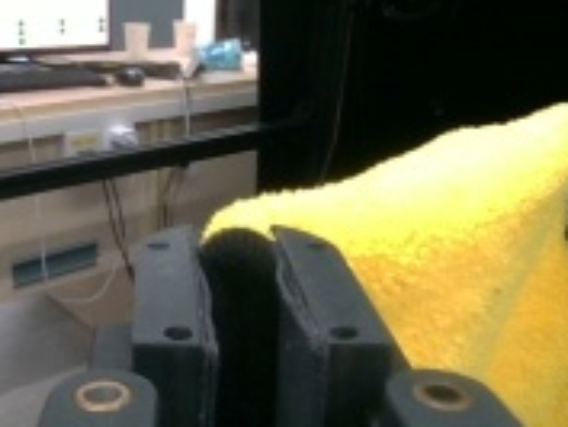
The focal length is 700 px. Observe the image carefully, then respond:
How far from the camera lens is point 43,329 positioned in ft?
6.229

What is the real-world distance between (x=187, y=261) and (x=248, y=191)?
1.692m

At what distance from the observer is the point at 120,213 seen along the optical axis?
1.541 metres

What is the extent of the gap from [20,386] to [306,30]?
107.6 centimetres

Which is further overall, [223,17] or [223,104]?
[223,17]

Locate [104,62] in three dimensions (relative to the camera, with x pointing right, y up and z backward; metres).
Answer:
(-0.454, 0.380, -1.721)

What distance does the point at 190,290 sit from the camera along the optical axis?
0.090m

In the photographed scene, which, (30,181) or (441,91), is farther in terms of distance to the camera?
(441,91)

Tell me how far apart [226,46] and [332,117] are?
21.92 inches

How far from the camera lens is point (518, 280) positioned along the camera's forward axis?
164 millimetres

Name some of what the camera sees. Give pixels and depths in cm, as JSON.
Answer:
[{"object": "yellow towel", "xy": [457, 248], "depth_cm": 13.4}]

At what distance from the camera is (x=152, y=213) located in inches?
63.21

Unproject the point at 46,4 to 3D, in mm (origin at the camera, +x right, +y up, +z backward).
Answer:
(-564, 496, -1605)

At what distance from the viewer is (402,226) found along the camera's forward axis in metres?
0.125

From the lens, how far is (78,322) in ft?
6.407

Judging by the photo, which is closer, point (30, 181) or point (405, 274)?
point (405, 274)

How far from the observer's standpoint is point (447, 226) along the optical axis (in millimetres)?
132

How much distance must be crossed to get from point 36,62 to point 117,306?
652 mm
